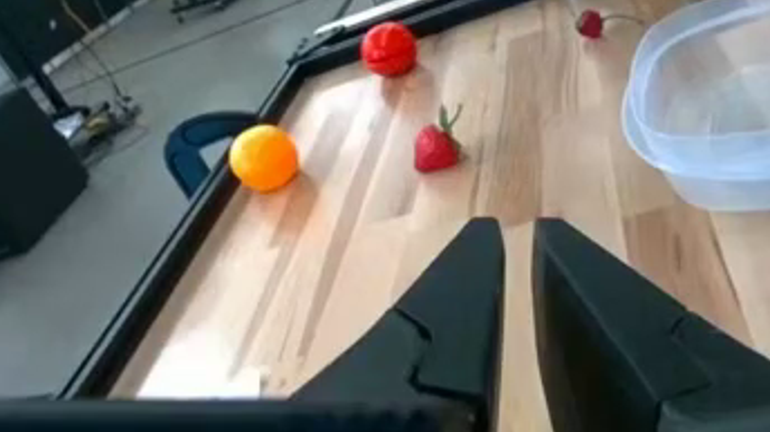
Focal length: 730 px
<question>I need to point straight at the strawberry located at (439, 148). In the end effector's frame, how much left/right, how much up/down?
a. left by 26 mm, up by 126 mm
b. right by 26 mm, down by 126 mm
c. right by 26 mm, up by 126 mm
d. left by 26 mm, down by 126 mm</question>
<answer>d</answer>
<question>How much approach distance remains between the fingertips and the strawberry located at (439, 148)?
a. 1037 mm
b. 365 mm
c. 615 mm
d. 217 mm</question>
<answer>b</answer>
